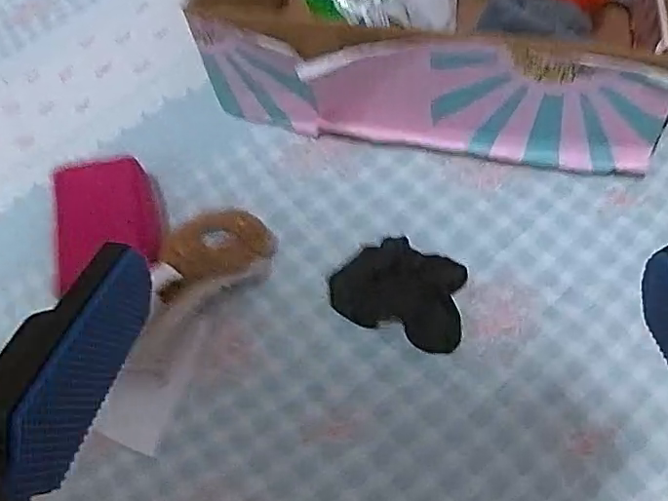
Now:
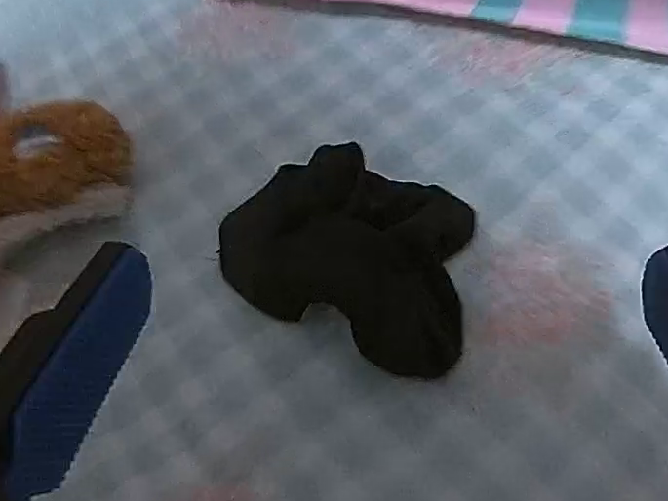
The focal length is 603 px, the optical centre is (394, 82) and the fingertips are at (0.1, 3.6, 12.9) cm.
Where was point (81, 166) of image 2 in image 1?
[247, 250]
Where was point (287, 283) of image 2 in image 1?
[371, 308]
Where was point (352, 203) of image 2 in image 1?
[404, 265]
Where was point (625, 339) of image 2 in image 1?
[546, 334]
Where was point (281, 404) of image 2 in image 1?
[369, 371]
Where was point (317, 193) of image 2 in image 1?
[385, 261]
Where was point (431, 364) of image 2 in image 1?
[446, 346]
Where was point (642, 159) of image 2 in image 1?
[563, 236]
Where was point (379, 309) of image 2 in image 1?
[420, 320]
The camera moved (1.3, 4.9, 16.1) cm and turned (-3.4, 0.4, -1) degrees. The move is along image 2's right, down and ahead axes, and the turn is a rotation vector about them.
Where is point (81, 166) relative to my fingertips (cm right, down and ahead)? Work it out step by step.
Match in image 1: (247, 250)
Lens distortion: too large to triangulate
Depth by eye ≈ 18.0 cm
Right of the camera ≈ -10.4 cm
Down from the camera ≈ 2.8 cm
From the fingertips = (right, down, depth) − fingertips = (-10.4, 2.8, 18.0) − (0.1, 3.6, 12.9) = (-10.5, -0.8, 5.1) cm
Would closing now pinch that exact spot? no
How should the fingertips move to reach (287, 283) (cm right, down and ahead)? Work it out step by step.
Match in image 1: (371, 308)
Lens distortion: small
Without the rotation = (371, 308) rotated by (3.4, -0.4, 1) degrees = (364, 268)
Parallax in x = 364 − 287 = 77 px
Pixels from centre = 364 − 394 = -30 px
Depth = (focal length × move right − pixels from centre × move ahead) / parallax = (603 × 1.3 − (-30) × 16.1) / 77 = (783.9 − (-483)) / 77 = 1266.9 / 77 = 16.5 cm
Right of the camera ≈ -3.1 cm
Down from the camera ≈ 5.8 cm
From the fingertips = (right, down, depth) − fingertips = (-3.1, 5.8, 16.5) − (0.1, 3.6, 12.9) = (-3.2, 2.2, 3.6) cm
Would closing now pinch that exact spot? no
